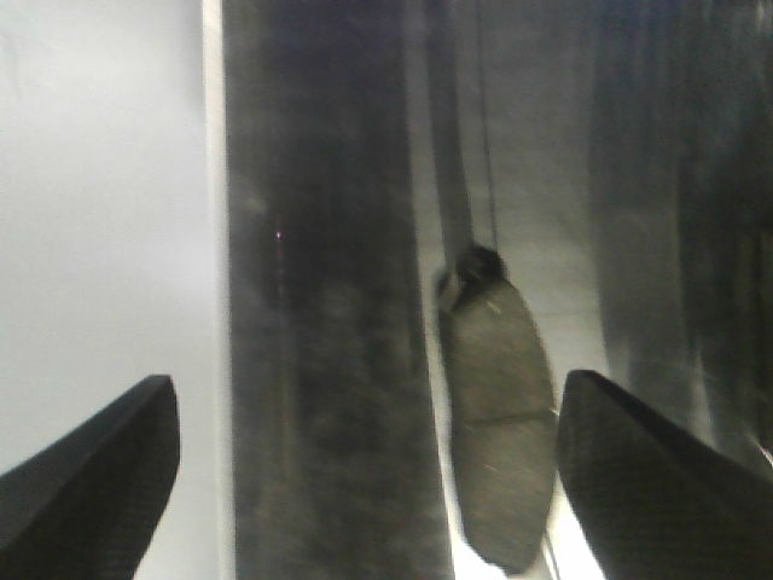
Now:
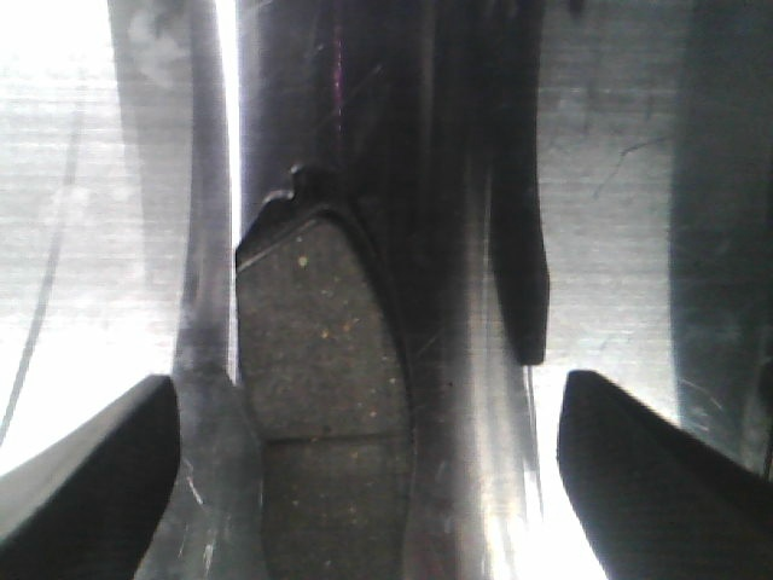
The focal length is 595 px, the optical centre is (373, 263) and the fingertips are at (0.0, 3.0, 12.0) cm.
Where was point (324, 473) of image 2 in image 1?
[506, 443]
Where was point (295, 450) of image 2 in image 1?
[488, 429]
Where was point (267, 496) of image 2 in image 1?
[472, 463]
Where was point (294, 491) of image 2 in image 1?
[488, 458]
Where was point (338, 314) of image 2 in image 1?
[514, 339]
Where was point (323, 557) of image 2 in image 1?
[509, 508]
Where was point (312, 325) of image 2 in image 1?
[498, 346]
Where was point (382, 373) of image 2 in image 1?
[539, 371]
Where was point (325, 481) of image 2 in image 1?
[507, 449]
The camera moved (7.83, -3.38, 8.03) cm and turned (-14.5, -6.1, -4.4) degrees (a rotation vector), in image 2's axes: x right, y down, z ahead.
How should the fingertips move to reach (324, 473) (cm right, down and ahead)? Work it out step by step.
In image 1: (506, 443)
Lens distortion: small
With the camera's turn undone = (506, 443) rotated by (14.5, 6.1, 4.4) degrees = (559, 302)
Shift in x = 559 − 324 = 235 px
Pixels from centre = 559 − 373 = 186 px
Depth = (focal length × move right − pixels from centre × move ahead) ÷ shift = (595 × 7.83 − 186 × 8.03) ÷ 235 = (4658.85 − 1493.58) ÷ 235 = 3165.27 ÷ 235 = 13.5 cm
Right of the camera = (x − centre x) × depth ÷ focal length = (324 − 373) × 13.5 ÷ 595 = -1.1 cm
Down from the camera = (y − centre y) × depth ÷ focal length = (473 − 263) × 13.5 ÷ 595 = 4.8 cm
From the fingertips = (right, down, depth) − fingertips = (-1.1, 4.8, 13.5) − (0.0, 3.0, 12.0) = (-1.1, 1.8, 1.5) cm
Would closing now pinch that exact spot? no
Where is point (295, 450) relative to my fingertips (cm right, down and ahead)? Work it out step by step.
In image 1: (488, 429)
Lens distortion: small
With the camera's turn undone = (488, 429) rotated by (14.5, 6.1, 4.4) degrees = (542, 287)
Shift in x = 542 − 295 = 247 px
Pixels from centre = 542 − 373 = 169 px
Depth = (focal length × move right − pixels from centre × move ahead) ÷ shift = (595 × 7.83 − 169 × 8.03) ÷ 247 = (4658.85 − 1357.07) ÷ 247 = 3301.78 ÷ 247 = 13.4 cm
Right of the camera = (x − centre x) × depth ÷ focal length = (295 − 373) × 13.4 ÷ 595 = -1.8 cm
Down from the camera = (y − centre y) × depth ÷ focal length = (450 − 263) × 13.4 ÷ 595 = 4.2 cm
From the fingertips = (right, down, depth) − fingertips = (-1.8, 4.2, 13.4) − (0.0, 3.0, 12.0) = (-1.8, 1.2, 1.4) cm
Would closing now pinch that exact spot? maybe
